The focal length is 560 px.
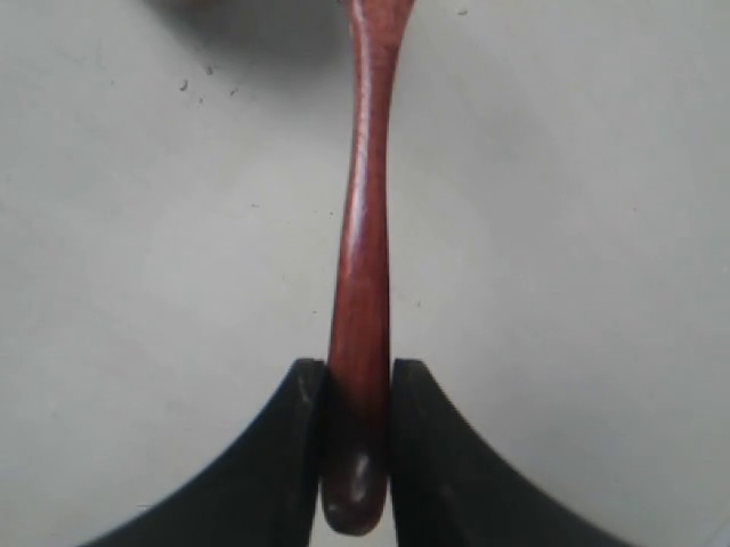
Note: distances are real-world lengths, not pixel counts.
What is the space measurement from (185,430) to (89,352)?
6.3 centimetres

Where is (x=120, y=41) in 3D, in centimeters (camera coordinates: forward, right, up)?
(22.5, -9.7, 8.3)

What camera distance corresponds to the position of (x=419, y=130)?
0.909 feet

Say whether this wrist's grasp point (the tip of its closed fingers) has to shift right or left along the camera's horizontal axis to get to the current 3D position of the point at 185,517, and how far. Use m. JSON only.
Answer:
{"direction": "left", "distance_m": 0.019}

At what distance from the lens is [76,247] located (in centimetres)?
24.4

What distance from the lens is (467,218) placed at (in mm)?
301

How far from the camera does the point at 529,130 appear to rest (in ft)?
0.974

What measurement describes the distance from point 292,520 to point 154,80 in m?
0.211

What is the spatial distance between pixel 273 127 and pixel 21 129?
9.9cm

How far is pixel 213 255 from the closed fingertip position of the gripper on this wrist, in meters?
0.162

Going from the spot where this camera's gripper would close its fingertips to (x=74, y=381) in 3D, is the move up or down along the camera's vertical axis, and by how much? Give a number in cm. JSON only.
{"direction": "down", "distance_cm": 2.8}

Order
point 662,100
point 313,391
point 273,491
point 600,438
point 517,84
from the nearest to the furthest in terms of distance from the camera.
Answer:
1. point 273,491
2. point 313,391
3. point 517,84
4. point 662,100
5. point 600,438

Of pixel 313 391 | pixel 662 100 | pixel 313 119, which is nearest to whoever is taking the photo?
pixel 313 391

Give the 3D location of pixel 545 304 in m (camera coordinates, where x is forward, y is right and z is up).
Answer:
(0.337, 0.109, -0.033)

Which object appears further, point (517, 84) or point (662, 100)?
point (662, 100)

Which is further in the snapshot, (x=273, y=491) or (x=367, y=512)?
(x=367, y=512)

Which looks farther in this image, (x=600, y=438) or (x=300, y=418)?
(x=600, y=438)

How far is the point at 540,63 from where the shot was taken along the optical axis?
0.287 meters

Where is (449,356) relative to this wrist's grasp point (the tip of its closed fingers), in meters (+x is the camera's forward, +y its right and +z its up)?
(0.206, 0.051, -0.029)

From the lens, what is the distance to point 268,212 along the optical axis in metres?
0.265

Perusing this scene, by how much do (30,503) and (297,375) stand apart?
0.244 m

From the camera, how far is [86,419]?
0.881ft

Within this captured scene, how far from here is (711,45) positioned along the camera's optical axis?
31.8 cm

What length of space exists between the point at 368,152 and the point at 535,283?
0.782ft

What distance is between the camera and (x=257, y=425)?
8.8 centimetres

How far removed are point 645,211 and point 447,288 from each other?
0.133 metres

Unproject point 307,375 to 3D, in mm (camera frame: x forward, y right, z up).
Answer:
(105, -11, -23)
